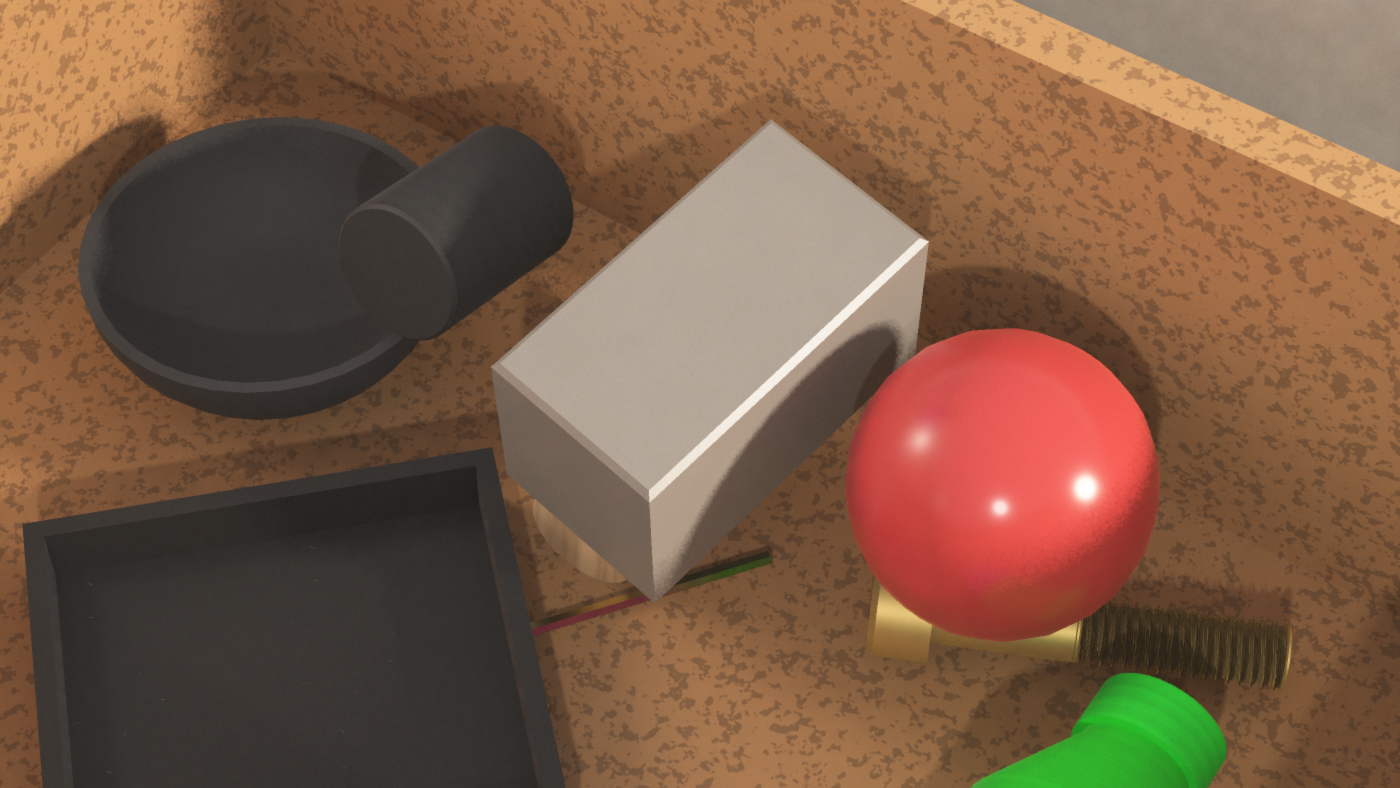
A straight line from the bowl located at (242,268) to the ball located at (1002,484) would be 9.1 inches long.
The camera's distance to the cylinder located at (455,232) comes out to 24.4 inches.
The range from the camera to the block located at (710,358) is 22.8 inches.
Given the bowl located at (242,268) and the ball located at (1002,484), the farther one from the lens is the bowl.
The range from the camera to the spot at (1174,511) is 25.8 inches.
For the spot at (899,782) versus the spot at (167,120), the deeper object is the spot at (167,120).
The camera sees the spot at (752,338) at a depth of 22.9 inches.
The estimated depth of the spot at (369,44) from the camera is 28.5 inches.
